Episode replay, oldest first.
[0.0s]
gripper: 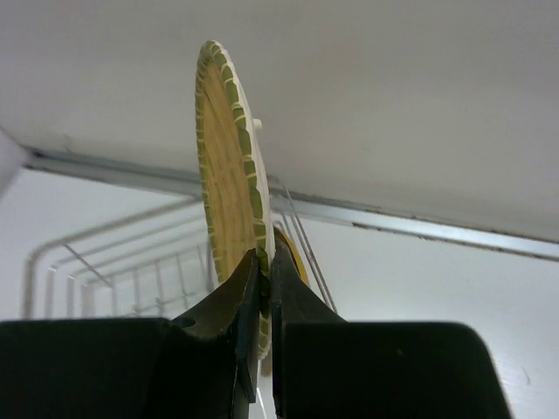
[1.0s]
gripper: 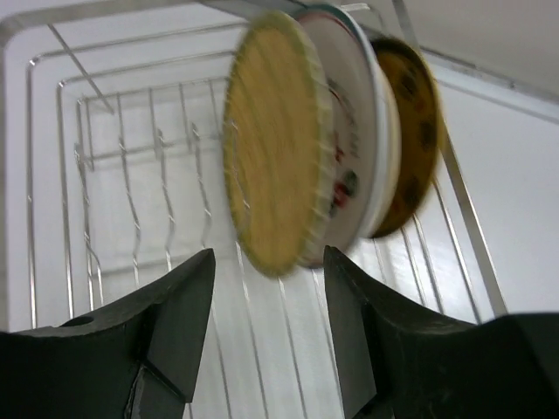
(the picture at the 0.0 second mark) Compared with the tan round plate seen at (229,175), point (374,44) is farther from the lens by 119 millimetres.
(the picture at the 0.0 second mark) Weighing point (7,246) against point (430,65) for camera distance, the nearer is point (430,65).
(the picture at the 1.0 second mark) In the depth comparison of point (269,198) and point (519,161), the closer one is point (269,198).
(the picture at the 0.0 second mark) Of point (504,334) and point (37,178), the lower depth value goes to point (504,334).
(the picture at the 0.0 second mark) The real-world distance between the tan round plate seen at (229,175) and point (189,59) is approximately 252 millimetres.
